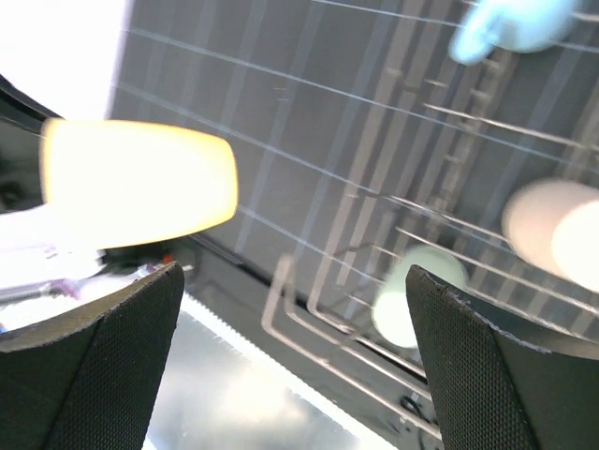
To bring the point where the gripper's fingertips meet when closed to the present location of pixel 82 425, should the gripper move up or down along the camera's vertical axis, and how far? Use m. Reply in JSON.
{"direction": "down", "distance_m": 0.027}

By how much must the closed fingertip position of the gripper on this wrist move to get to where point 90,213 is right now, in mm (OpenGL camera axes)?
(-114, 24, -53)

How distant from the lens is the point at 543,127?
388 millimetres

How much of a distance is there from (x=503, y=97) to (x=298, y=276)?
0.353 meters

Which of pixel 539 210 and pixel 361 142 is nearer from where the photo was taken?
pixel 539 210

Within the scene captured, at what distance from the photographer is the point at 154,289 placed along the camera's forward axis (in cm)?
11.9

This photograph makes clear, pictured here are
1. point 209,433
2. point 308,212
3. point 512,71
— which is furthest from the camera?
point 209,433

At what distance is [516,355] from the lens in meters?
0.073

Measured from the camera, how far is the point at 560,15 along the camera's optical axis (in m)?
0.306

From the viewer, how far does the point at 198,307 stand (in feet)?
2.179

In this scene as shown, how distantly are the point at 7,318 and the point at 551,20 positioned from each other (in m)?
1.284

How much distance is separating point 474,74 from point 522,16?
0.121 m

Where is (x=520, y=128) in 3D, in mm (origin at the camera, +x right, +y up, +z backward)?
(241, 105, -397)

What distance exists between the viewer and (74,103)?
75.2cm

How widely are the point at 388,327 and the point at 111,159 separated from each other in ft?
0.850

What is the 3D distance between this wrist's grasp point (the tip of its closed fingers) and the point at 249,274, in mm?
469

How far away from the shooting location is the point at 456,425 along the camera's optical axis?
101 mm

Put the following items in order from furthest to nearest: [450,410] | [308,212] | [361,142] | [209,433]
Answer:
[209,433] > [308,212] > [361,142] > [450,410]

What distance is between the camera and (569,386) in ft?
0.194

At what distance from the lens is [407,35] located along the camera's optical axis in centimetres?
45.2

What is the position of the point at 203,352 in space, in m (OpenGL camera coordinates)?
(-0.178, -0.234, -0.666)

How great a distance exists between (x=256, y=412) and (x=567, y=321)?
1.550ft

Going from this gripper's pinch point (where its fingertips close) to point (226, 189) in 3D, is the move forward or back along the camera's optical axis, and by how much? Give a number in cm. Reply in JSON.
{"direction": "forward", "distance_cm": 8.8}

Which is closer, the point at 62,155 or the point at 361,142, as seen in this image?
the point at 62,155

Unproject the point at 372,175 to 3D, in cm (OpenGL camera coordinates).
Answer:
(9.5, 6.5, -48.8)

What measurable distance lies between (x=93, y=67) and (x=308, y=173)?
0.548 m
